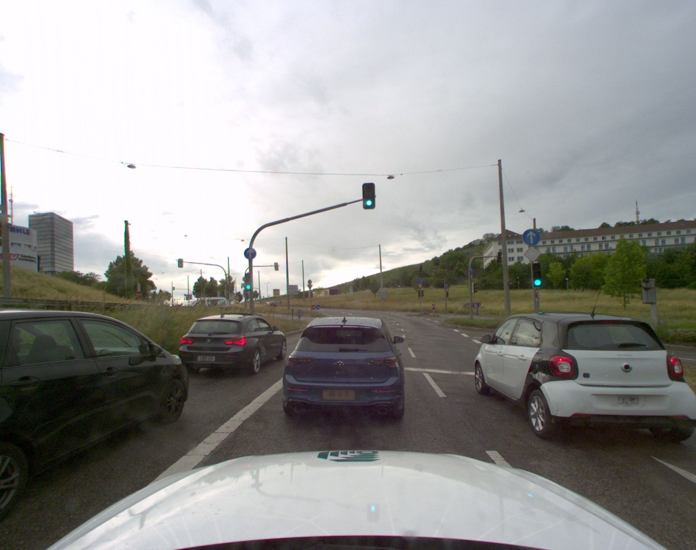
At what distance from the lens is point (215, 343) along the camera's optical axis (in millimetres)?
8202

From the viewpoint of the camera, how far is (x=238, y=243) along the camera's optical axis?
18.1 meters

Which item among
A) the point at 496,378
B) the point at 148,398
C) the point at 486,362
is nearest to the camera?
the point at 148,398

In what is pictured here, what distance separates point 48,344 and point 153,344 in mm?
1289

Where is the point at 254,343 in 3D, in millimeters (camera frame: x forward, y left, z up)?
(8527, 2183, -1574)

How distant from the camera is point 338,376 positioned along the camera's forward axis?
480 cm

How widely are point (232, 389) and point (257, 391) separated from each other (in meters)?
0.69

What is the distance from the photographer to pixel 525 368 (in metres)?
4.88

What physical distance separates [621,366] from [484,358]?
250 cm

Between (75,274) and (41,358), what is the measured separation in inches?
2837

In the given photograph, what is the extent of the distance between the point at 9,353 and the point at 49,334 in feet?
2.28

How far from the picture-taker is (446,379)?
8.14 m

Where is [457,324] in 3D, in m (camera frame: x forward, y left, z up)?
(26.93, -7.96, -3.55)

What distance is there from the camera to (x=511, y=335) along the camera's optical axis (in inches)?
221

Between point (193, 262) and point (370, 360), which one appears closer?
point (370, 360)

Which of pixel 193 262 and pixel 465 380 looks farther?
pixel 193 262

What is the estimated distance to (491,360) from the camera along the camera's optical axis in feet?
20.3

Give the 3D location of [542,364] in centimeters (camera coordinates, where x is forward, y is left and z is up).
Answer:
(453, -239, -109)

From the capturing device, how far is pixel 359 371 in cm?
483

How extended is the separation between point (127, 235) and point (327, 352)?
163 feet

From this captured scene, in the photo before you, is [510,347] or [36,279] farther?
[36,279]

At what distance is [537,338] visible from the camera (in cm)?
491

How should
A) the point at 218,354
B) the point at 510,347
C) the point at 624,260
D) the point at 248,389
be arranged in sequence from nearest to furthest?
the point at 510,347, the point at 248,389, the point at 218,354, the point at 624,260
